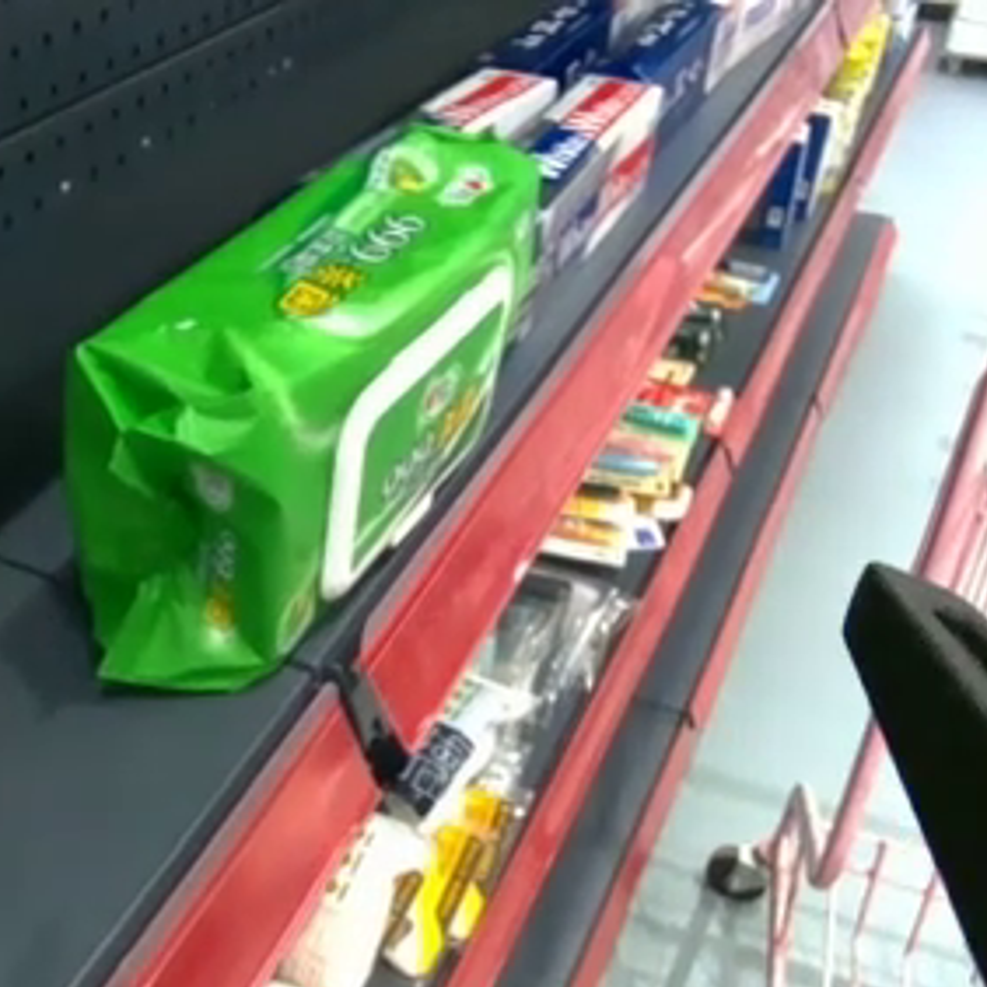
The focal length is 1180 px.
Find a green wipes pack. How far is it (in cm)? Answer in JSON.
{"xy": [316, 386], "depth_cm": 29.8}
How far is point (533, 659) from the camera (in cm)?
90.6
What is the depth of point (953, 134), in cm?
290.8
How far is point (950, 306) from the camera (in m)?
2.318
